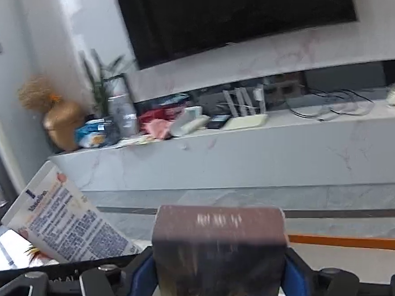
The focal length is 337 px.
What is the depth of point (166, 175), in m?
1.872
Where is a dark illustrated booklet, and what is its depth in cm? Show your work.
Pixel: (219, 276)
Opposite edges: (157, 272), (283, 275)
Apparent size = sqrt((283 - 157)^2 + (275 - 272)^2) = 126 px
Real size: about 4.7 cm
Distance from the camera = focal length * real size / apparent size = 337 * 4.7 / 126 = 12.6 cm
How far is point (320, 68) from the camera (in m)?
1.529
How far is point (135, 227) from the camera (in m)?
1.637
